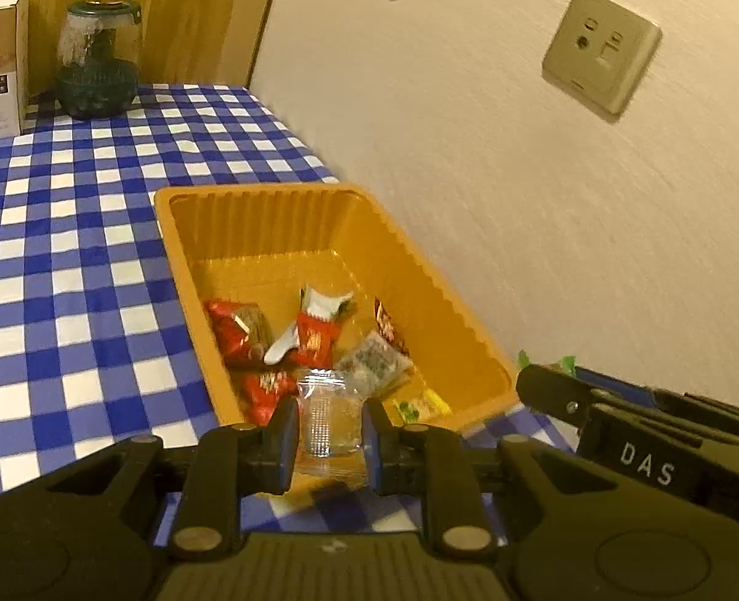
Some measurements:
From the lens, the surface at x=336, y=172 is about 0.605 m away.
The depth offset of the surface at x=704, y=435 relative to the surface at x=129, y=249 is -0.267 m.
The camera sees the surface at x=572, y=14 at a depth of 0.303 m.
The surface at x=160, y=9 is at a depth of 0.556 m.
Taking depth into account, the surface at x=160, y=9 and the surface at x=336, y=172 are 0.397 m apart.
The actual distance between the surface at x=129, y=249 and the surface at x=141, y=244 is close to 0.013 m.
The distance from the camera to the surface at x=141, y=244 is 0.392 m.
